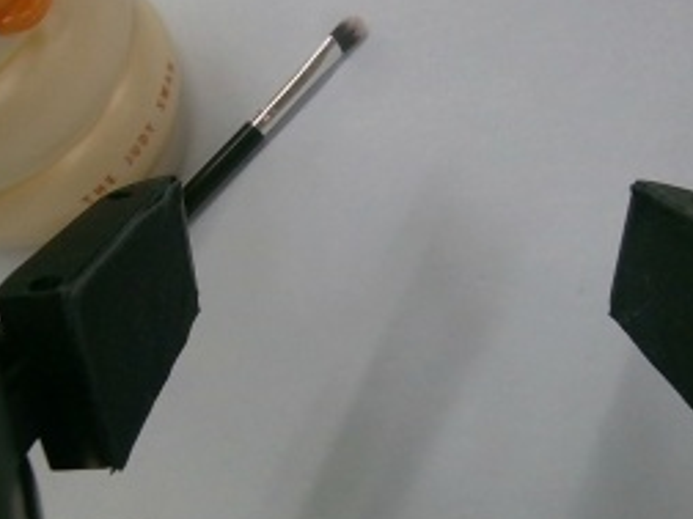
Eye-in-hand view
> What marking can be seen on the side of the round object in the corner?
It has small reddish-brown capital letters, which seem to start with "THE JUDY".
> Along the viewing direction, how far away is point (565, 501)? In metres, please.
Estimated at 0.151 m.
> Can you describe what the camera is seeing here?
Two dark gripper jaws are held open over a plain, pale grey surface. Near the upper left, a small makeup-style brush lies beside a rounded cream-coloured object that is partly cut off by the edge of the photo. Soft shadows fall across the otherwise empty surface.
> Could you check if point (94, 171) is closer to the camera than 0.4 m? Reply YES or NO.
YES
